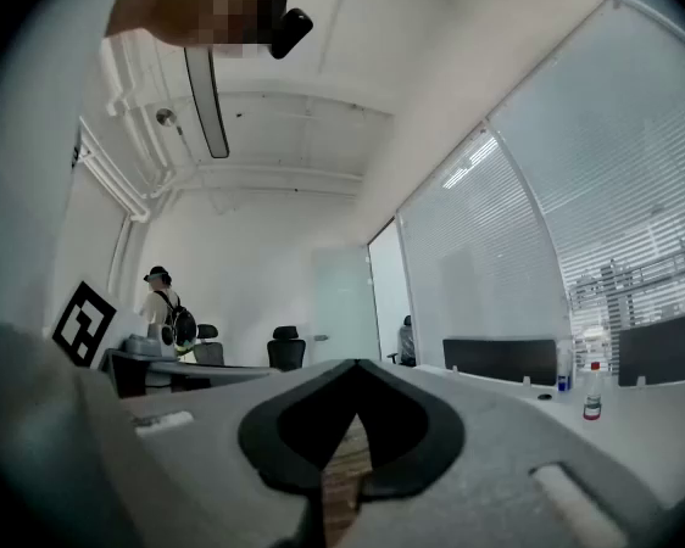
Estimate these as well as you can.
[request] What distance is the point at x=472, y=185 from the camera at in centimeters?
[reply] 100 cm
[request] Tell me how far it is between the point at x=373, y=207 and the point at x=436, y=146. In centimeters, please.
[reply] 131 cm
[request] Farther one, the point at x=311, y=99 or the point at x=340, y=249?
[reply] the point at x=340, y=249
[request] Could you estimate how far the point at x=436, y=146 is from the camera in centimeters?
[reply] 124 cm
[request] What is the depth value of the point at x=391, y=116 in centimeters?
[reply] 186 cm
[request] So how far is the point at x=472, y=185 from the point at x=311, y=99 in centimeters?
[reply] 211 cm
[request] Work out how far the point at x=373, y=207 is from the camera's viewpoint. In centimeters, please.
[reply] 249 cm
